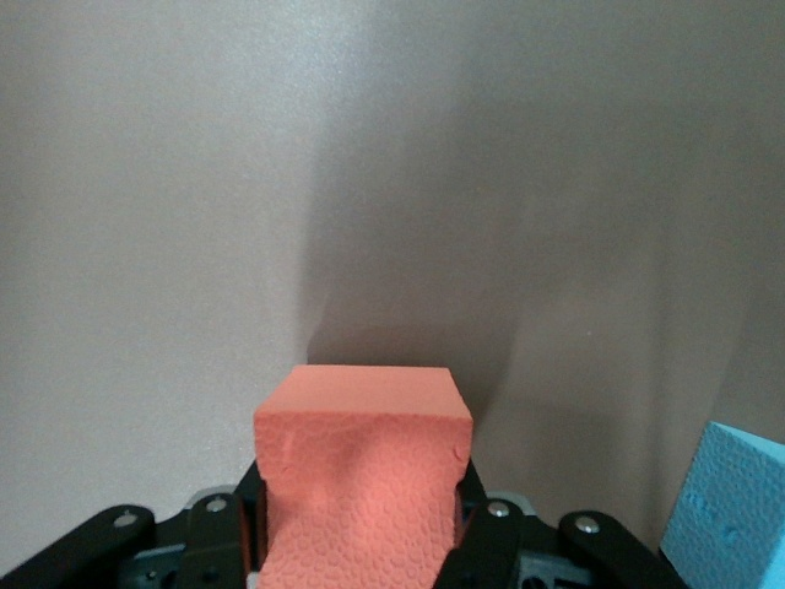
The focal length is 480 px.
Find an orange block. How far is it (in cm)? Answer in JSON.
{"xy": [363, 447], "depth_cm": 12.5}
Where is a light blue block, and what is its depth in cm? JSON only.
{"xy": [724, 540], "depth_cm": 16.5}
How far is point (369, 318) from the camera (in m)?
0.189
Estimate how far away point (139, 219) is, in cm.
18.4
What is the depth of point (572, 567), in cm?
10.2
